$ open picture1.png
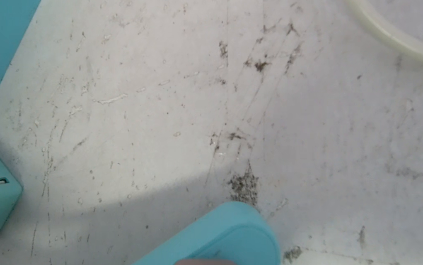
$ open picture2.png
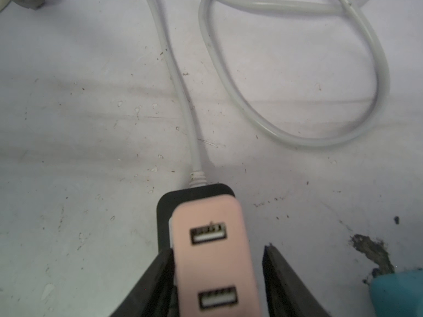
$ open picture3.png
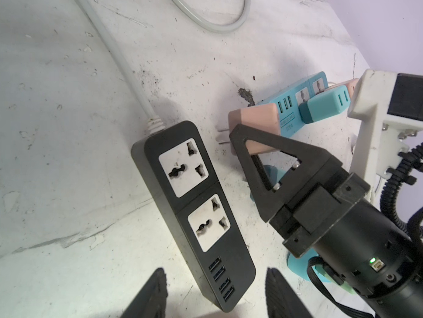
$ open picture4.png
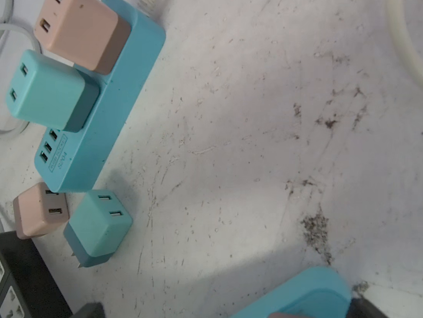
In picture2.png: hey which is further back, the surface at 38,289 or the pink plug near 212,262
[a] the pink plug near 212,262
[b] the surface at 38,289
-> b
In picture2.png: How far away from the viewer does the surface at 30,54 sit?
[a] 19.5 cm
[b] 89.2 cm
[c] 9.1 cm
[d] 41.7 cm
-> a
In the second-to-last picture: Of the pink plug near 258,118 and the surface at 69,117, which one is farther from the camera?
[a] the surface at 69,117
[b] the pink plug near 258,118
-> b
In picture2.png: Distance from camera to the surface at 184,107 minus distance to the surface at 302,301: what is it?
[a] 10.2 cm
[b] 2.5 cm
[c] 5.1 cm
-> a
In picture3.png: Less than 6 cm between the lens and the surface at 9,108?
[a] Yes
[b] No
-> b
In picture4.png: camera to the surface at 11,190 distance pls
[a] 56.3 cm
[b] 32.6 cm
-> b
